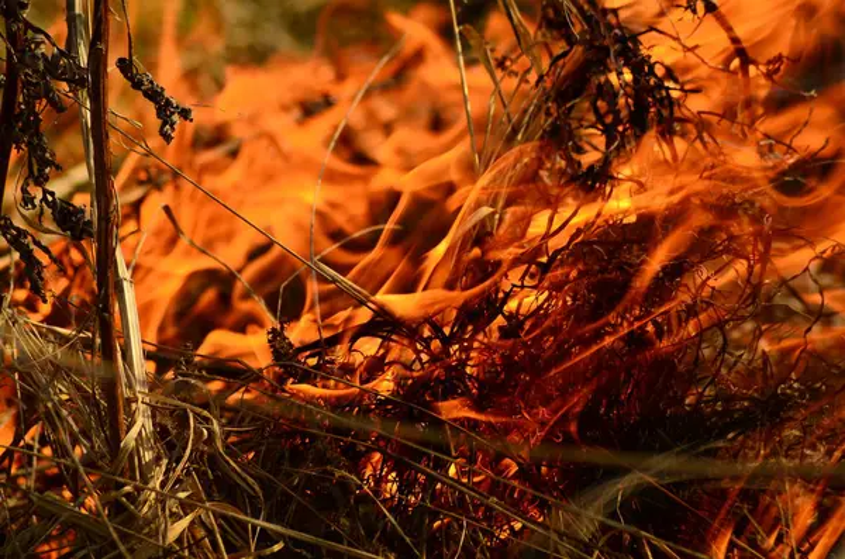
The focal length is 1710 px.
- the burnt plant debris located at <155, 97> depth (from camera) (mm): 895
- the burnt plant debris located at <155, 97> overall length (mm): 45
